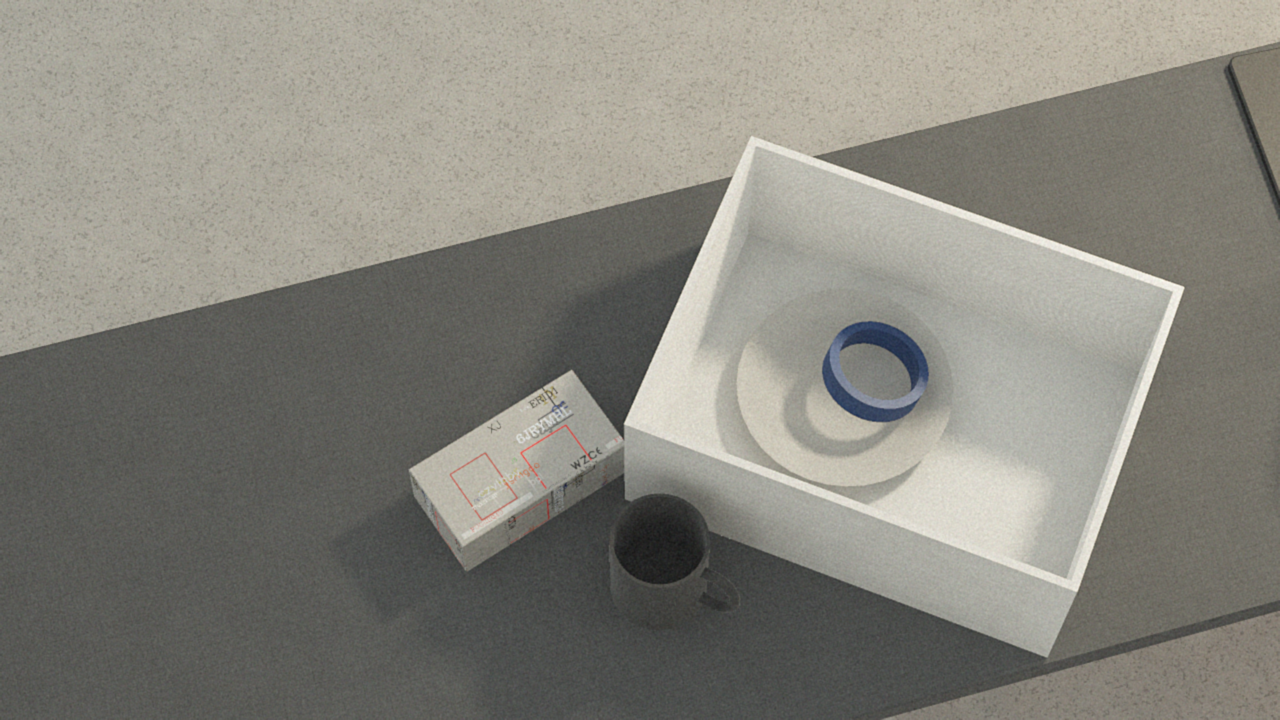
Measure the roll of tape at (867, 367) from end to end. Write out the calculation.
Actual span ≈ 9.2 cm
Endpoints: (831, 345), (918, 398)
Span in the image = √((918 − 831)² + (398 − 345)²) = 102 px
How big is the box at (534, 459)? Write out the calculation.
Actual span ≈ 17.9 cm
Endpoints: (433, 523), (605, 415)
Span in the image = √((605 − 433)² + (523 − 415)²) = 203 px
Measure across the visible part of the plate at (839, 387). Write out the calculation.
Actual span ≈ 19.6 cm
Endpoints: (737, 387), (952, 387)
Span in the image = 952 − 737 = 215 px
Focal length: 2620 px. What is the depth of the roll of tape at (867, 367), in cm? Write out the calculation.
Distance from the camera = focal length × actual span / span in the image = 2620 × 9.2 / 102 = 236.3 cm
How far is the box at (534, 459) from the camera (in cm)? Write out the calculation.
Distance from the camera = focal length × actual span / span in the image = 2620 × 17.9 / 203 = 231.0 cm
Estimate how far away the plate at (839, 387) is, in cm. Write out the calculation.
Distance from the camera = focal length × actual span / span in the image = 2620 × 19.6 / 215 = 238.8 cm
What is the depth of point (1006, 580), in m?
2.183
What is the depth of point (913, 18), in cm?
336.7
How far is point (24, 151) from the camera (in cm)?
328.1
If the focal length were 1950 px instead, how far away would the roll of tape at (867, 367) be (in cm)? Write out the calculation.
Distance from the camera = focal length × actual span / span in the image = 1950 × 9.2 / 102 = 175.9 cm
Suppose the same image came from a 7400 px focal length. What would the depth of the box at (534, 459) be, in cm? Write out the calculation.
Distance from the camera = focal length × actual span / span in the image = 7400 × 17.9 / 203 = 652.5 cm
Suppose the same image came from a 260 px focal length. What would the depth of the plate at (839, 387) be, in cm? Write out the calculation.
Distance from the camera = focal length × actual span / span in the image = 260 × 19.6 / 215 = 23.7 cm
